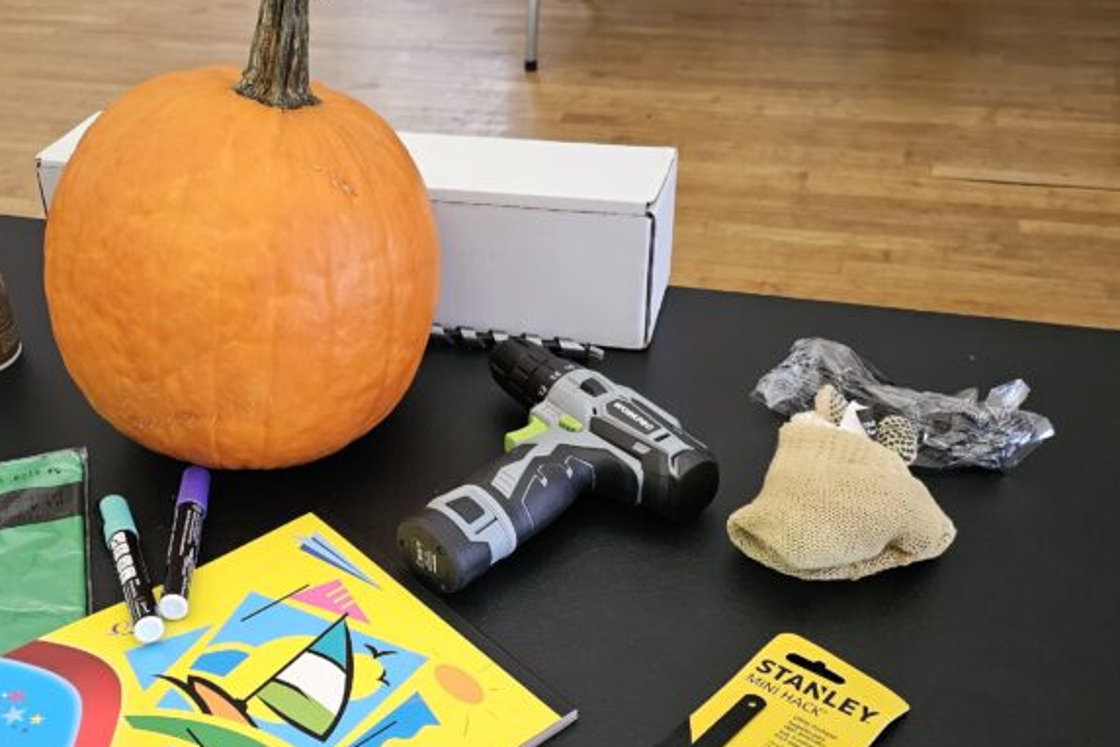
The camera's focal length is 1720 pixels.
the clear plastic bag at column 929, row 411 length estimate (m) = 0.17
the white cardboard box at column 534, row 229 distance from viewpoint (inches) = 43
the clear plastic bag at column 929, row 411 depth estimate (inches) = 40
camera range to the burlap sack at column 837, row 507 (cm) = 92
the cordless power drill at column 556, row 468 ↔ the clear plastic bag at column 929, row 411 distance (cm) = 24
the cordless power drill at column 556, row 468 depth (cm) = 97
